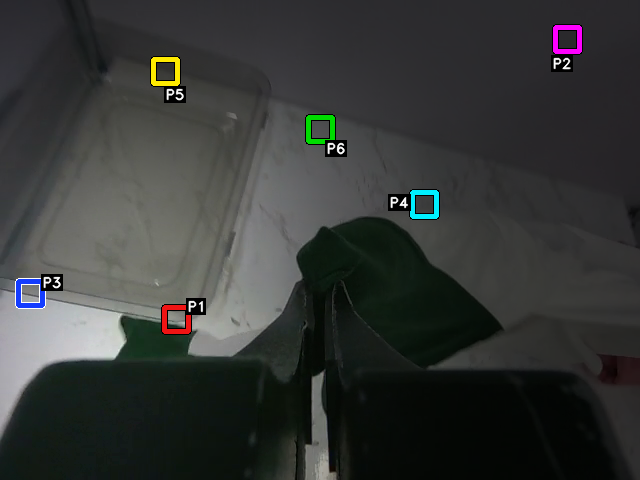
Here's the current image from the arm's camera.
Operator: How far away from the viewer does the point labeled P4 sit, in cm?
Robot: 73.0 cm
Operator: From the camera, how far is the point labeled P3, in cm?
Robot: 49.1 cm
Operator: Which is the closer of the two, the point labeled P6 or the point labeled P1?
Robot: The point labeled P1
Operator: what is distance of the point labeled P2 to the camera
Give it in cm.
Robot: 57.2 cm
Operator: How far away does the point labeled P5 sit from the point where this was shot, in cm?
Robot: 67.0 cm
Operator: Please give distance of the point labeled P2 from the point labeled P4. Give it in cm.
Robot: 32.8 cm
